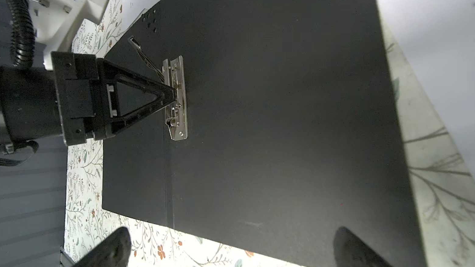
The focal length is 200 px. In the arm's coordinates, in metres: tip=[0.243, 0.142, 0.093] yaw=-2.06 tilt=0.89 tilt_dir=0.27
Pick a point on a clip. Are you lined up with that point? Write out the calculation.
Clip: pixel (177, 115)
Spot straight below the gripper: (301, 203)
Error right in the image ≈ -0.155 m
Error up in the image ≈ 0.081 m
Image right, in the arm's axes = (cos(yaw), sin(yaw)) = (cos(-2.06), sin(-2.06)) = (-0.470, -0.883)
Image up, in the arm's axes = (-sin(yaw), cos(yaw)) = (0.883, -0.470)
Move = error right × image right + error up × image up = -0.155 × (-0.470, -0.883) + 0.081 × (0.883, -0.470) = (0.144, 0.099) m
Target = tip + move = (0.243, 0.142) + (0.144, 0.099) = (0.387, 0.241) m
Length of the move = √(0.144² + 0.099²) = 0.175 m
Lined up (within 0.02 m)? 0.175 ≥ 0.02, so no
